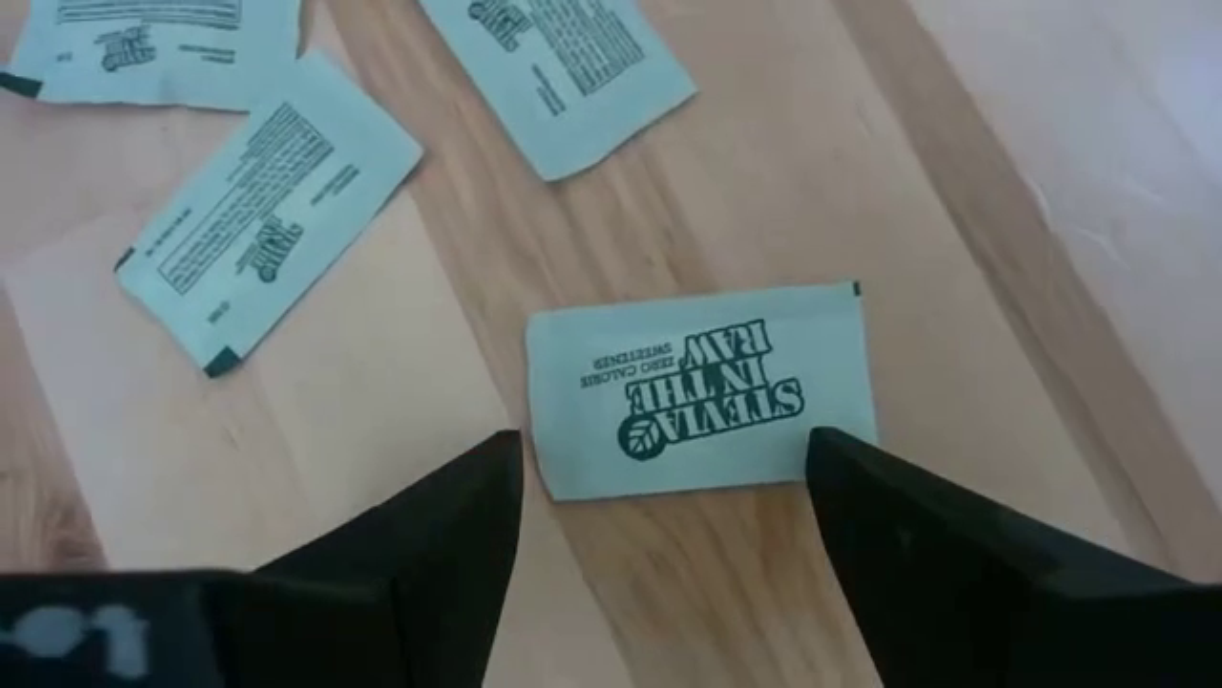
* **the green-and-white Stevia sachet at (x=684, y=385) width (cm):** 3.5
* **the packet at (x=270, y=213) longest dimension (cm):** 6.2
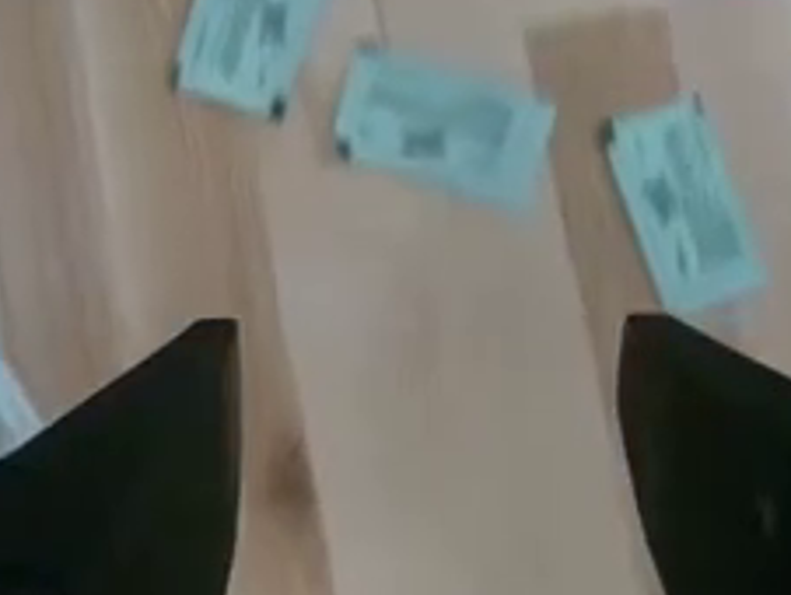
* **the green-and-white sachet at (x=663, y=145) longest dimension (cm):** 6.2
